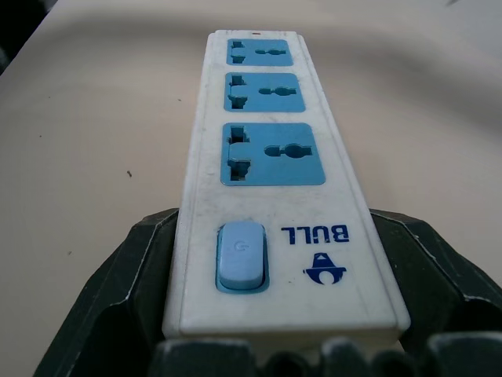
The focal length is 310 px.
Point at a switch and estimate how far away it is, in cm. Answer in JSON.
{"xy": [241, 250], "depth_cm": 7.0}
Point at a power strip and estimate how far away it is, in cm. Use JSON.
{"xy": [281, 267], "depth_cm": 7.0}
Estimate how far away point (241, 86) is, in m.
0.125
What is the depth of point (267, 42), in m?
0.155
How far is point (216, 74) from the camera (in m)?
0.133
